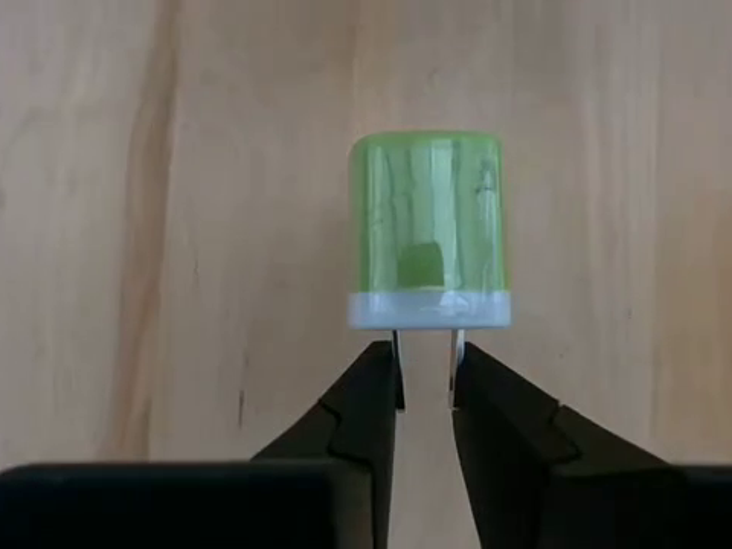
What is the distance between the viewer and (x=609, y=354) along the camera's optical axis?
134 millimetres

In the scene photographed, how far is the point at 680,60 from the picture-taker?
5.59 inches

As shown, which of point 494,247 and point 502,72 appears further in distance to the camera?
point 502,72

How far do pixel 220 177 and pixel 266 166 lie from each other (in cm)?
1.2

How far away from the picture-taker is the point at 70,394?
11.5 cm

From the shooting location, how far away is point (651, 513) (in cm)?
3.9

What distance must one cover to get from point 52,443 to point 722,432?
0.575ft

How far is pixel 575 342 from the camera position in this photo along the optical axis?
0.133 metres

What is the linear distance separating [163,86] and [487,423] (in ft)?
0.355

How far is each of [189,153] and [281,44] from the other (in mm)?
36

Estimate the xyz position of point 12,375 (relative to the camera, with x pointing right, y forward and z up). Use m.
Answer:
(-0.081, 0.114, -0.023)

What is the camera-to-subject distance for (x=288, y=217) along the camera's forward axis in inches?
4.90

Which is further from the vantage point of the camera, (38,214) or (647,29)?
(647,29)

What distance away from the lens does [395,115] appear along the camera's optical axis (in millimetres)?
130

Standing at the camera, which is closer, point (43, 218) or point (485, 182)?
point (485, 182)

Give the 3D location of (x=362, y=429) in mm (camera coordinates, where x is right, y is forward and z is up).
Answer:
(0, 66, -21)

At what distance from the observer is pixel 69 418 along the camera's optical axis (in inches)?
4.52
